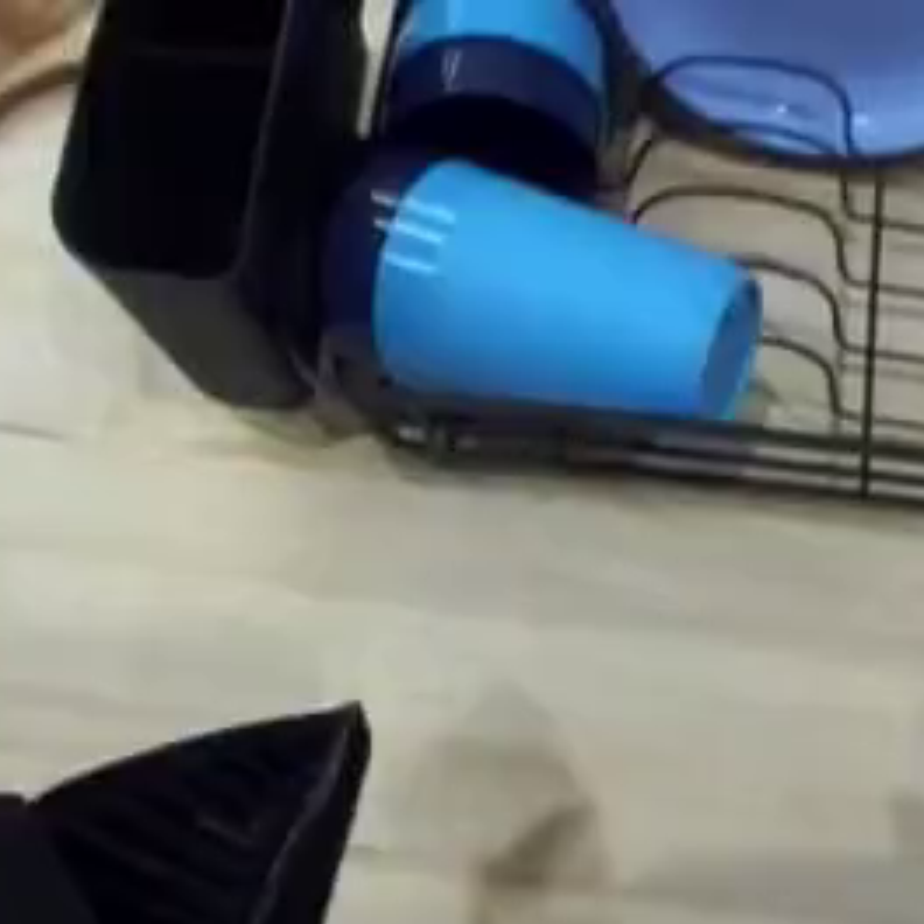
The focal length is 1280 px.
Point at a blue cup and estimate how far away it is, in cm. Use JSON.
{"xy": [509, 299], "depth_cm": 37.6}
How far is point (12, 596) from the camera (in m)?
0.45
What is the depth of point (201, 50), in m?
0.37
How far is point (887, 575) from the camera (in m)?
0.47
